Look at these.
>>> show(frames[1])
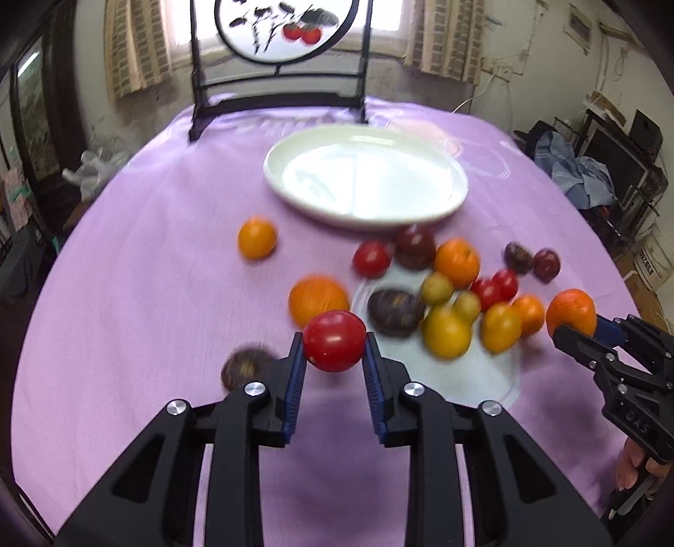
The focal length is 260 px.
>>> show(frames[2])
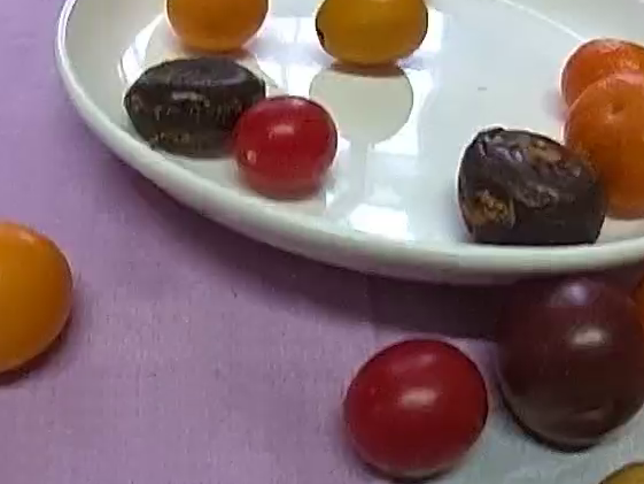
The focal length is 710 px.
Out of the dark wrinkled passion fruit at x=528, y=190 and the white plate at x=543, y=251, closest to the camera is the white plate.
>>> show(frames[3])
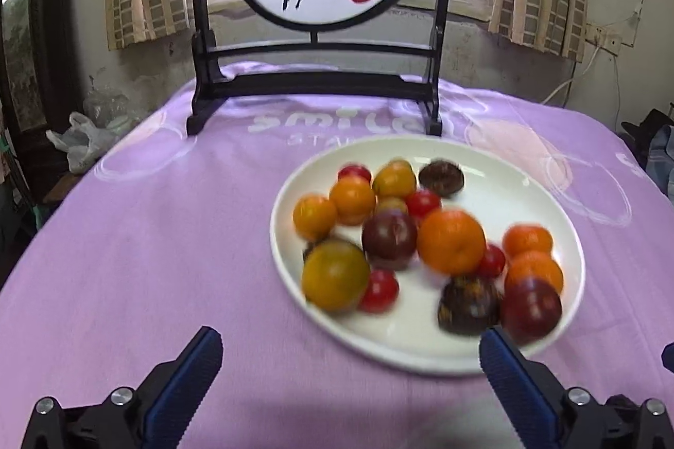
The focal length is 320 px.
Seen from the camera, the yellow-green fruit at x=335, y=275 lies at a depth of seventeen centimetres.
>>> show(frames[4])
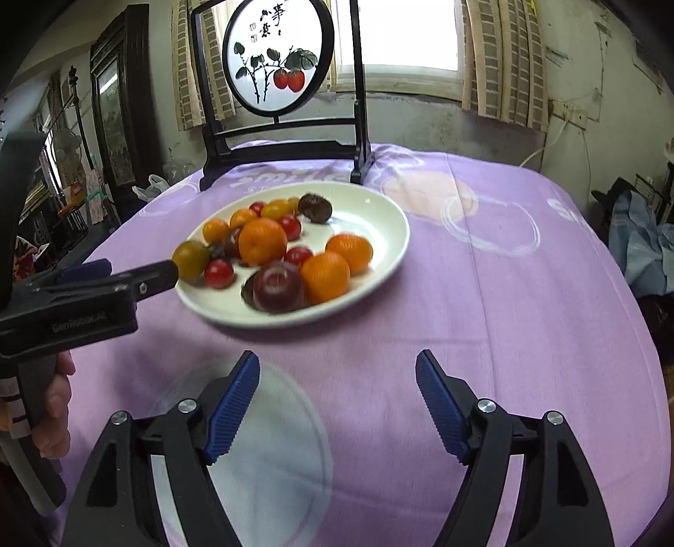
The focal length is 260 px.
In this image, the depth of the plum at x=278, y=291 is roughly seventeen centimetres.
